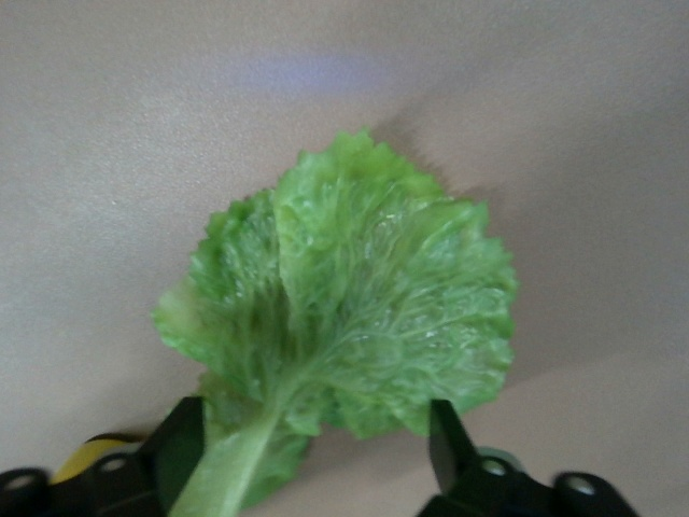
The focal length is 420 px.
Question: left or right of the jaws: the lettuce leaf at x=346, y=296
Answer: Right.

